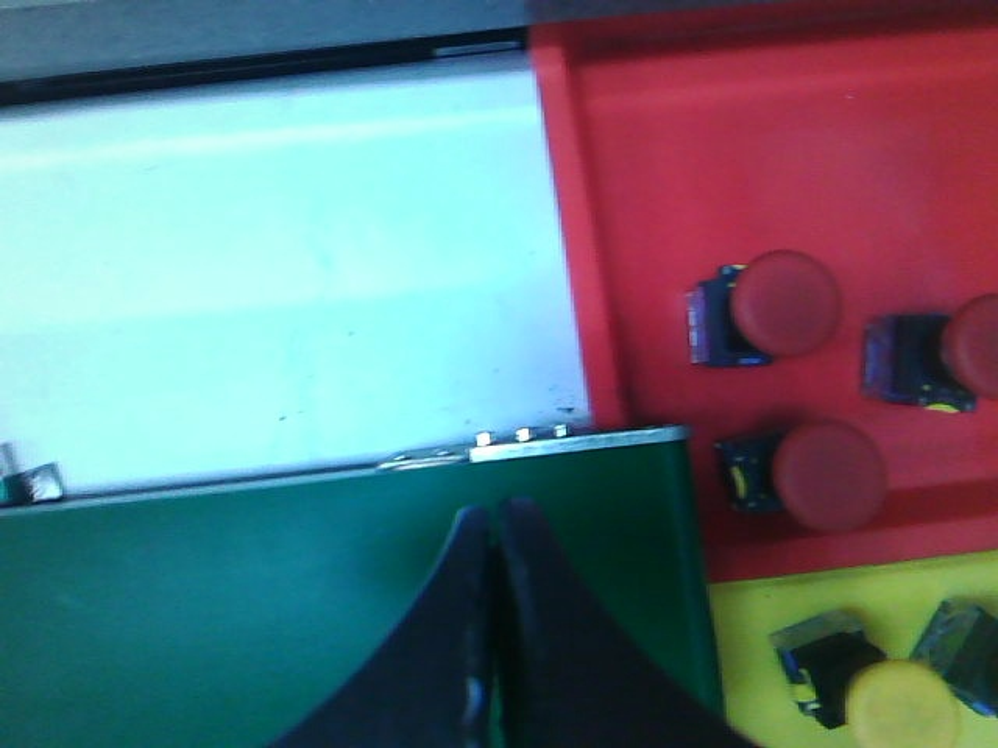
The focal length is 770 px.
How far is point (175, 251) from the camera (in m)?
0.34
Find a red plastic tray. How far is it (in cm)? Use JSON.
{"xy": [836, 141], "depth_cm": 35.5}
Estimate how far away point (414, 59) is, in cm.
35.5
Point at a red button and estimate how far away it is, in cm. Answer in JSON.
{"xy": [785, 296], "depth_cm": 27.2}
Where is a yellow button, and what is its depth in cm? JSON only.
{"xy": [898, 705], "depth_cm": 26.1}
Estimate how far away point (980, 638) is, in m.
0.31
